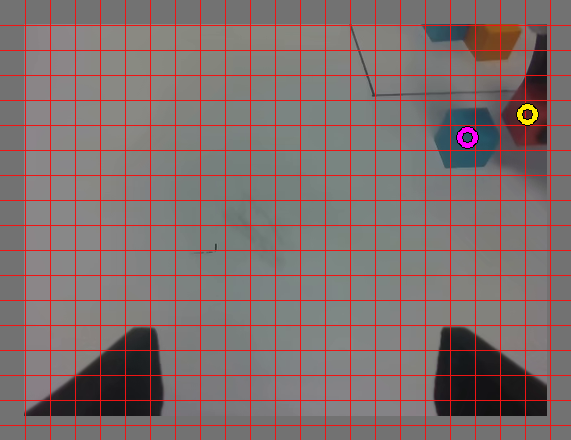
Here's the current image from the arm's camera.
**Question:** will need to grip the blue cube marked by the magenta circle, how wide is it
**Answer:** about 5.8 cm

